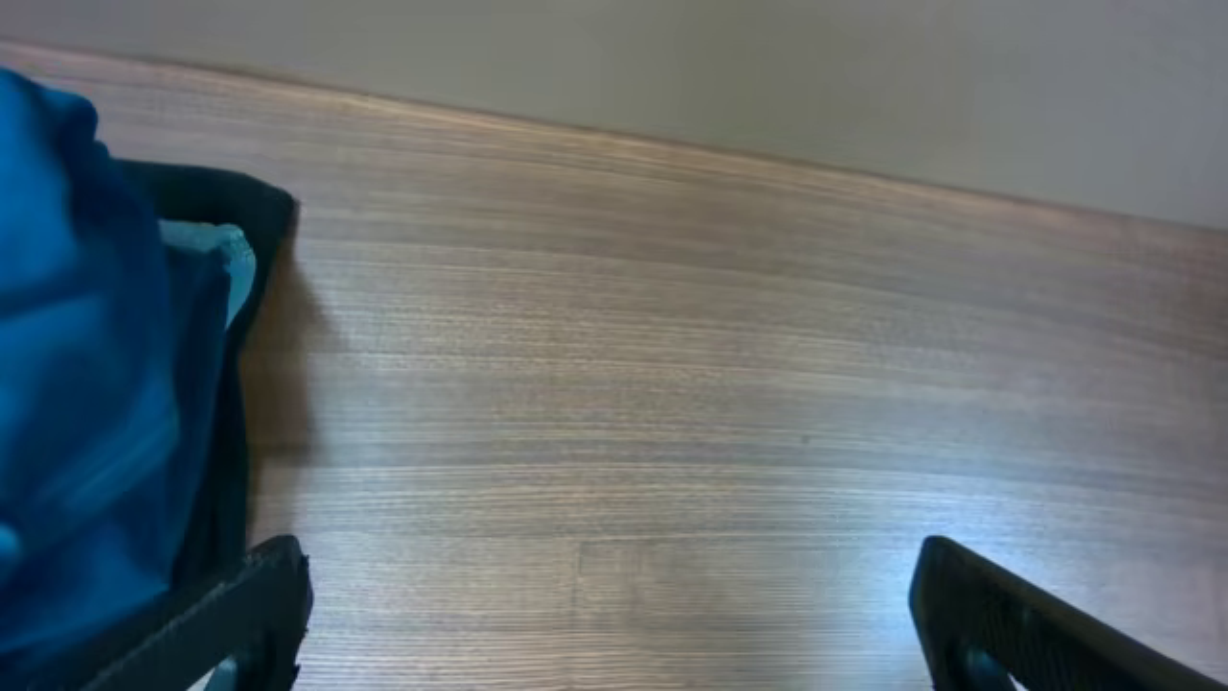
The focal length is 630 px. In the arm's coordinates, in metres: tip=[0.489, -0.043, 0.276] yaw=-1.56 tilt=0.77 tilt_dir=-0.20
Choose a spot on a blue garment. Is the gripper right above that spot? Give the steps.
Blue garment: pixel (112, 300)
Where the gripper would land: (513, 542)
Gap right in the picture ~ -0.171 m
Gap up in the picture ~ 0.091 m
Picture right, in the arm's axes = (cos(yaw), sin(yaw)) = (cos(-1.56), sin(-1.56)) = (0.011, -1.000)
Picture up, in the arm's axes = (-sin(yaw), cos(yaw)) = (1.000, 0.011)
Move = gap right * picture right + gap up * picture up = -0.171 * (0.011, -1.000) + 0.091 * (1.000, 0.011) = (0.089, 0.172) m
Target = tip + move = (0.489, -0.043) + (0.089, 0.172) = (0.578, 0.129) m
Distance to move = sqrt(0.089**2 + 0.172**2) = 0.194 m
Lined up (within 0.02 m)? 0.194 >= 0.02, so no
